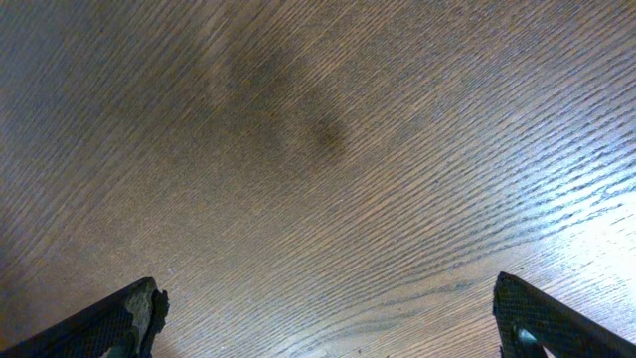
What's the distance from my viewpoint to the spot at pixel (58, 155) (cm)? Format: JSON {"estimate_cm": 19.8}
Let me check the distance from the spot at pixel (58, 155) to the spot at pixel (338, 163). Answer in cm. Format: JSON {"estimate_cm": 17.5}
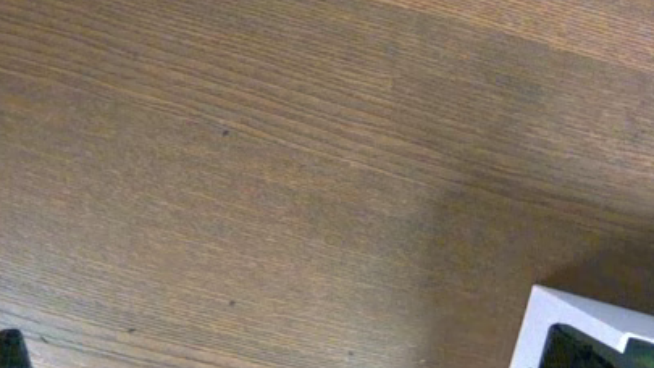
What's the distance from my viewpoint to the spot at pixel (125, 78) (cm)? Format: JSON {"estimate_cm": 32.8}
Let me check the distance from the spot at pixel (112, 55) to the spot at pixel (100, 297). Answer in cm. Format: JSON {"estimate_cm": 15.7}
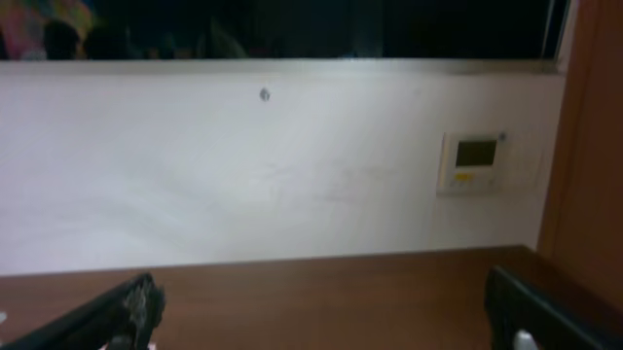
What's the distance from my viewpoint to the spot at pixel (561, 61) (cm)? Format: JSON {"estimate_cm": 62.1}
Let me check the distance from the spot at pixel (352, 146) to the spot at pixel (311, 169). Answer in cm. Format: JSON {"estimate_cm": 9.1}
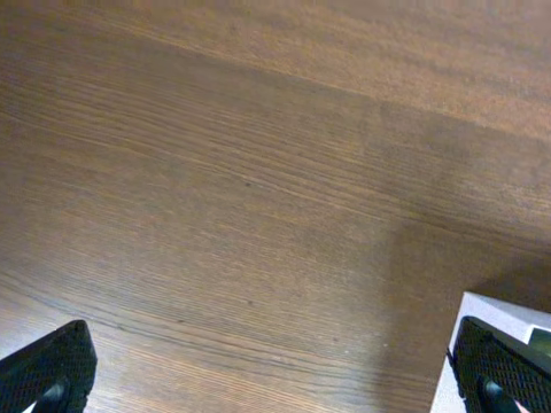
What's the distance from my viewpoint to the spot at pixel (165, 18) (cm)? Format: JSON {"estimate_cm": 35.1}
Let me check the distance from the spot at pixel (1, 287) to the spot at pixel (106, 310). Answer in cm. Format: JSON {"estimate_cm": 10.6}
